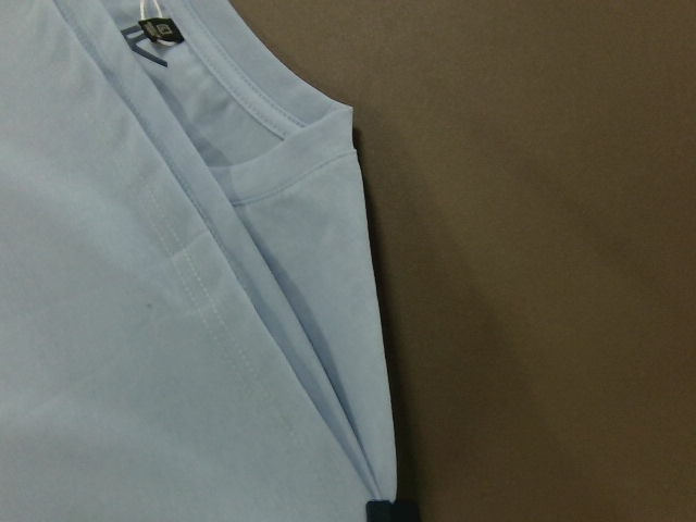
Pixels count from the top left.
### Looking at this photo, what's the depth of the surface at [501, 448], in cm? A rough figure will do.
It's 18cm away.

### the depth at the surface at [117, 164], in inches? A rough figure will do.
Around 9in.

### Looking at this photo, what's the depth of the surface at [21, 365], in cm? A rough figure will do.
Looks like 23cm.

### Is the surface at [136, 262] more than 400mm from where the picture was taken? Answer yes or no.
No.

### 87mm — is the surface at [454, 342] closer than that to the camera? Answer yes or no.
No.

